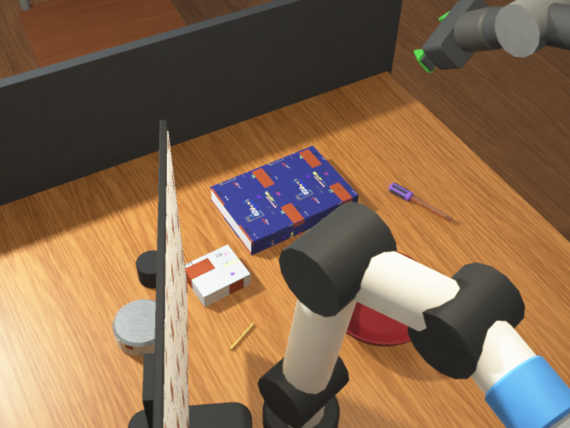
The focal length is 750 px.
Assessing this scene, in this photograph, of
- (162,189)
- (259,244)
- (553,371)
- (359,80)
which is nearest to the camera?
(553,371)

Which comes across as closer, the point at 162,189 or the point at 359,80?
the point at 162,189

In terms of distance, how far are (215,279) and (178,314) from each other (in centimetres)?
32.5

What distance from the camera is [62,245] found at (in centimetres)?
125.4

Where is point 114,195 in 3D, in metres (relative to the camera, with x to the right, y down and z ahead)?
(-0.304, -0.032, 1.334)

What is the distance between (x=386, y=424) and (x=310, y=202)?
409 mm

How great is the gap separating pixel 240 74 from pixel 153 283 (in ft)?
1.444

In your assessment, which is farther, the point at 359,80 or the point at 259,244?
the point at 359,80

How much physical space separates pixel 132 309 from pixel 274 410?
0.943 ft

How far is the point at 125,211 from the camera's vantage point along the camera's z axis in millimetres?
1310

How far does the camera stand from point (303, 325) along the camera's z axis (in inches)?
31.98

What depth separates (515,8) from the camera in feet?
2.638

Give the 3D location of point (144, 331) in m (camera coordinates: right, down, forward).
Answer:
(-0.206, 0.173, 1.102)

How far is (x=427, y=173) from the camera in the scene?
1391 millimetres

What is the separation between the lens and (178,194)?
1.339 metres

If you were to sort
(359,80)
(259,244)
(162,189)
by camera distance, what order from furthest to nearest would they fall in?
(359,80) → (259,244) → (162,189)

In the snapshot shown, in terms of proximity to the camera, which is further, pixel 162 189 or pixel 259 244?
pixel 259 244

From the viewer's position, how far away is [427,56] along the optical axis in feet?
3.217

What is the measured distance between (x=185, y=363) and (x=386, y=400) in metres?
0.317

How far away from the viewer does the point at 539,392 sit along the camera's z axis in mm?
670

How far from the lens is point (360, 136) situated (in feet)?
4.779

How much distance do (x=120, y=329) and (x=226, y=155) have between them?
43.4 centimetres

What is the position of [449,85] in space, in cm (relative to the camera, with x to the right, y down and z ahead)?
(61.0, -47.8, 276.7)
